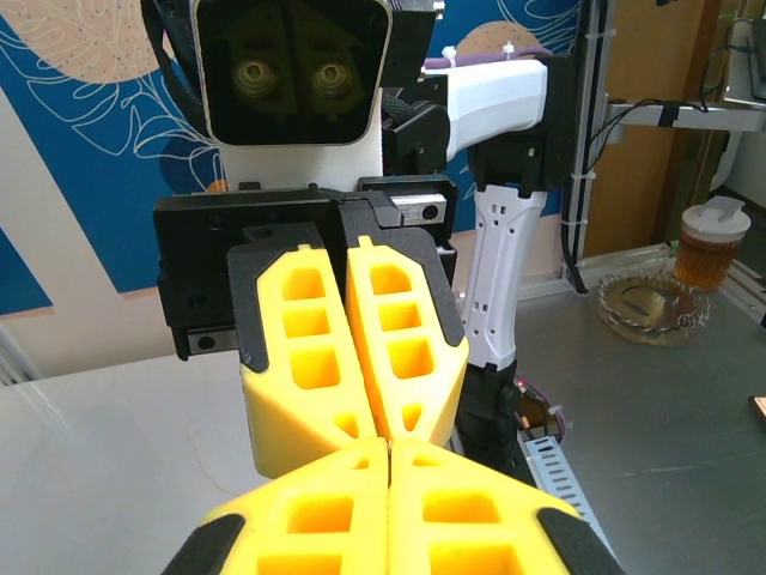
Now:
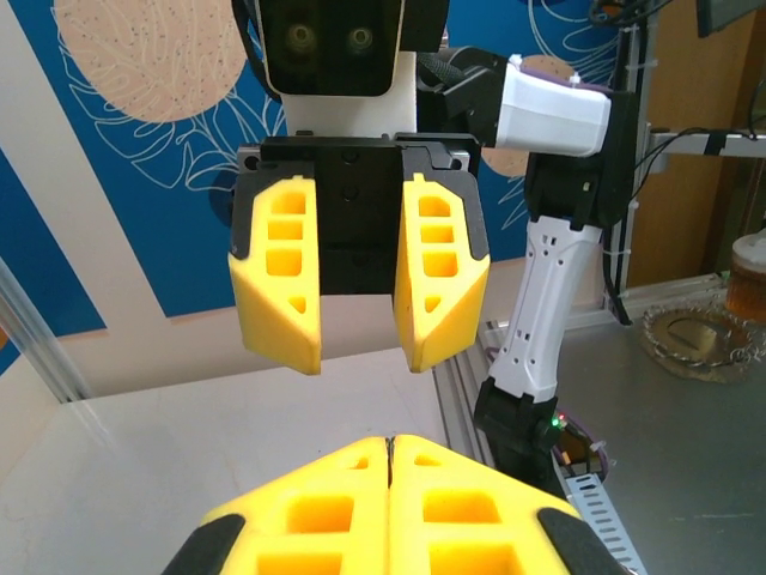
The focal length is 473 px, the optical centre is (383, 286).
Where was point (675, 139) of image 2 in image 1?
[631, 110]
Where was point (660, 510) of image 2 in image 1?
[611, 467]
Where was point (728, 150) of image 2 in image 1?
[680, 121]
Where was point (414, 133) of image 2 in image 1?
moved
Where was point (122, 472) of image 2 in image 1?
[77, 454]
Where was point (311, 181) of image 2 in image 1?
moved
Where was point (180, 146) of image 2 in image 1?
[125, 110]
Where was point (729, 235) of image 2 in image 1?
[679, 205]
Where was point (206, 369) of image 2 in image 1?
[163, 346]
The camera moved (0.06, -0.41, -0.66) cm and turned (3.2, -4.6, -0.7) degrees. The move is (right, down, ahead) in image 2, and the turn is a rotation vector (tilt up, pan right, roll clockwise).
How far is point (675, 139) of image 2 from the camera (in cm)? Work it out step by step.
Match in image 1: (631, 110)
Lens distortion: small
With the camera's turn undone = (631, 110) rotated by (-3.2, 4.6, 0.7) degrees = (678, 135)
Shift in y = 135 - 139 = -4 px, too small to triangulate
Depth by eye ~ 66.8 cm
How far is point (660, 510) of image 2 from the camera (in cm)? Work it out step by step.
Match in image 1: (611, 467)
Lens distortion: small
With the camera's turn undone = (611, 467) rotated by (-3.2, 4.6, 0.7) degrees = (664, 510)
Shift in x = 664 - 660 = 4 px, too small to triangulate
Depth by eye ~ 53.2 cm
